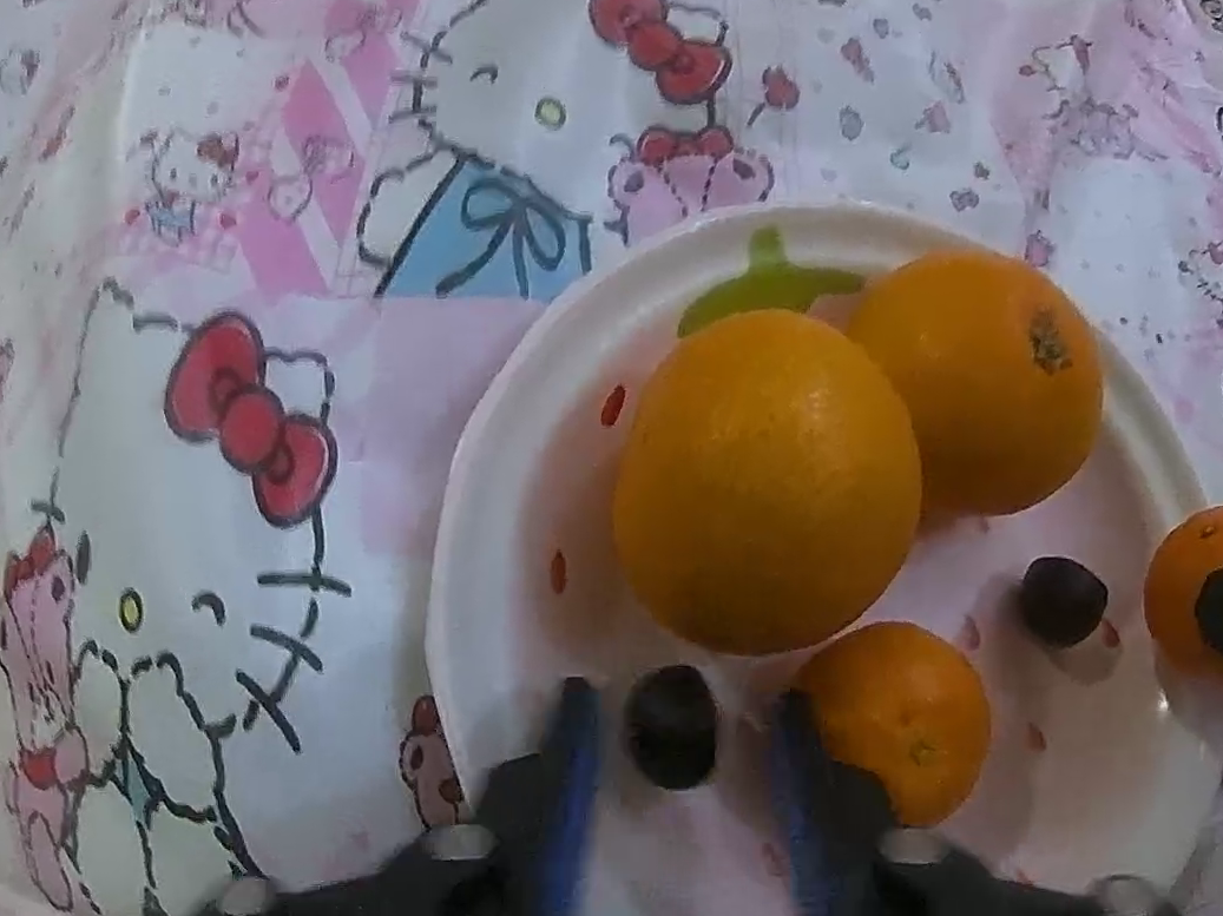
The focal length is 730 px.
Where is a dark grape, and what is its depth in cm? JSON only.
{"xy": [672, 726], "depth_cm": 11.8}
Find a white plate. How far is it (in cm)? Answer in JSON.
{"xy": [490, 524], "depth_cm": 13.3}
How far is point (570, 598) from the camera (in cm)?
14.6
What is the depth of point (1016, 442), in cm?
13.5
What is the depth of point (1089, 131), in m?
0.209
